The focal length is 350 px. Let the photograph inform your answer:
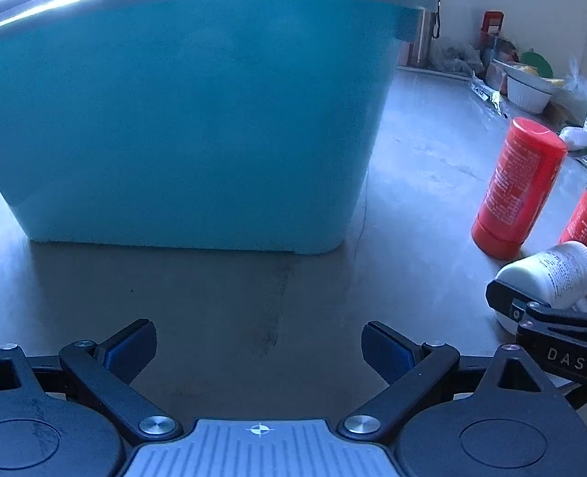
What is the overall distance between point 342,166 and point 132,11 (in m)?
0.130

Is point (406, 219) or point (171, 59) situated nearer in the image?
point (171, 59)

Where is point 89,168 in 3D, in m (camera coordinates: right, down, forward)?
(-0.117, -0.041, 0.174)

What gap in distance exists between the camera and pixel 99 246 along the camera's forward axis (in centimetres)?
23.0

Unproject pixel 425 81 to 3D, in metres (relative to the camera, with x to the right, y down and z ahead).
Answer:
(0.276, -0.321, 0.631)

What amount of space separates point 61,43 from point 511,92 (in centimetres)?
79.7

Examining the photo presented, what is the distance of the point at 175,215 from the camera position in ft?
0.672

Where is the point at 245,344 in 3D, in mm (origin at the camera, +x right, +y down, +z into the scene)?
(-26, 58, 185)

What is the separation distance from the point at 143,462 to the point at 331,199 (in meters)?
0.173

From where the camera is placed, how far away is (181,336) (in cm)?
18.5

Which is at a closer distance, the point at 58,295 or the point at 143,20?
the point at 143,20

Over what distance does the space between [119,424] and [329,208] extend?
16.8 cm

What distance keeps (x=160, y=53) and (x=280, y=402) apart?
0.570 feet

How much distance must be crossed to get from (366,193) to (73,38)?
252 millimetres

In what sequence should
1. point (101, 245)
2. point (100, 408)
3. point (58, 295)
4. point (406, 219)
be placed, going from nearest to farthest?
point (100, 408)
point (58, 295)
point (101, 245)
point (406, 219)

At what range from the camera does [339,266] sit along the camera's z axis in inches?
9.21

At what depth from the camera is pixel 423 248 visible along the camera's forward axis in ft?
0.825

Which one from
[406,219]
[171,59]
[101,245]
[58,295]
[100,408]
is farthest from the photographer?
[406,219]

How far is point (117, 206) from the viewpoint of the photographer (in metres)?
0.198

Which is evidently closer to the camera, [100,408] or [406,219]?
[100,408]

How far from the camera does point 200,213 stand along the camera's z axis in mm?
204

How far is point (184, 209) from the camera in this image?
0.201 metres

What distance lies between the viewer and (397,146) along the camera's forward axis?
37.9cm
